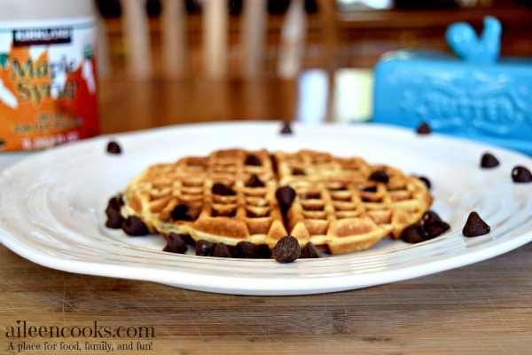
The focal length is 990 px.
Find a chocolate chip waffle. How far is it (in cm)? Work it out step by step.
Pixel: (277, 200)
Endpoints: (123, 194), (429, 202)
Span in the image = √((429 - 123)² + (202 - 194)²) = 306 px
Actual span ≈ 16.5 cm
Depth = focal length · actual span / span in the image = 990 · 16.5 / 306 = 53.4 cm
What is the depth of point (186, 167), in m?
0.589
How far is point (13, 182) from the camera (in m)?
0.526
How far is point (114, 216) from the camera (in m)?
0.511
